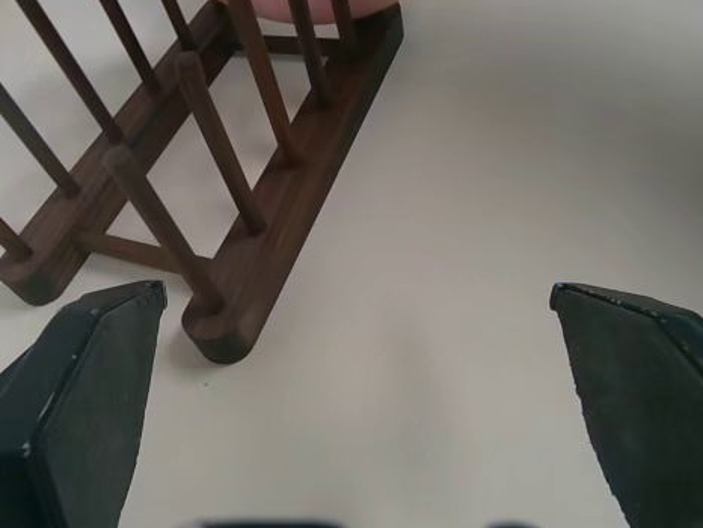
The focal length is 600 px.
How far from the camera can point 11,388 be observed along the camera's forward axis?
64 millimetres

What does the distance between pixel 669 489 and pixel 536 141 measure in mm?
191

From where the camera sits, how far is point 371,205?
244 mm

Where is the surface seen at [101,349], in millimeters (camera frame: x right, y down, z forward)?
(-32, 11, 74)

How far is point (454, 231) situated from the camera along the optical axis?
228 mm

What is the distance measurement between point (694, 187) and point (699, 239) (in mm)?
24

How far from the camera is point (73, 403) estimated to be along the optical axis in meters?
0.07

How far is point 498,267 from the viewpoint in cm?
21.5

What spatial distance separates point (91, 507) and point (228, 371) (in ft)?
0.47

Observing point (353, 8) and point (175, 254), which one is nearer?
point (175, 254)

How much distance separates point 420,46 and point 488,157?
0.285 feet

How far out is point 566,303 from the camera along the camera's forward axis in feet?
0.35

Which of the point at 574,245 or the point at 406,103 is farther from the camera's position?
the point at 406,103

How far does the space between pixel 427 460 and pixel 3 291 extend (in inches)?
7.68

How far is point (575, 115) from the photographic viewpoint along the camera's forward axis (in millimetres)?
252

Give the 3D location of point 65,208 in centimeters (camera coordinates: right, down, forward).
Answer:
(-12.4, -2.4, 25.0)

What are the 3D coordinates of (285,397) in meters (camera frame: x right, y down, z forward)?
(-0.022, 0.045, 0.200)

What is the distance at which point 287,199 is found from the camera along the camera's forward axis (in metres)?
0.23

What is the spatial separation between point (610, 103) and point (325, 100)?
0.393ft

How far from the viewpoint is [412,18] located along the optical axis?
314mm

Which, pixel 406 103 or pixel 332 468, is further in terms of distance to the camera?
pixel 406 103
